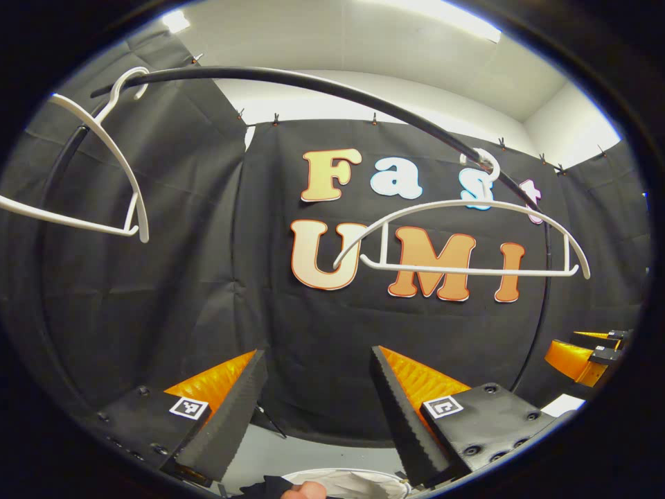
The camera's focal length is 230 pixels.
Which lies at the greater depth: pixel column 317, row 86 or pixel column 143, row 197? Pixel column 143, row 197, I'd say.
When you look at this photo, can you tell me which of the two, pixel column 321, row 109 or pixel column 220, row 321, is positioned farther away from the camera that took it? I'd go with pixel column 321, row 109.
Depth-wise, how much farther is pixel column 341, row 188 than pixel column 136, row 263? Roughly 41.9 cm farther from the camera.
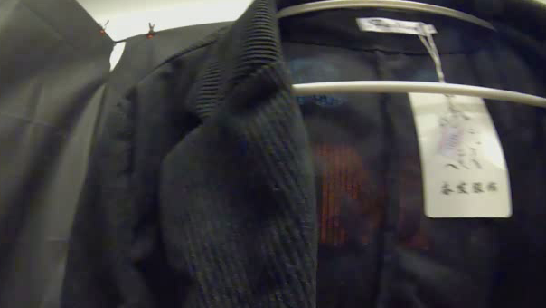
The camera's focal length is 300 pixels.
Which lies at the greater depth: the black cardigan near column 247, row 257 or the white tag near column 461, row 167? The white tag, I'd say.
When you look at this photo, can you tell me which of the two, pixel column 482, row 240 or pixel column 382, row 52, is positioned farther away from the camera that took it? I'd go with pixel column 382, row 52.
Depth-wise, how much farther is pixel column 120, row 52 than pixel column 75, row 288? Roughly 95.9 cm farther from the camera.
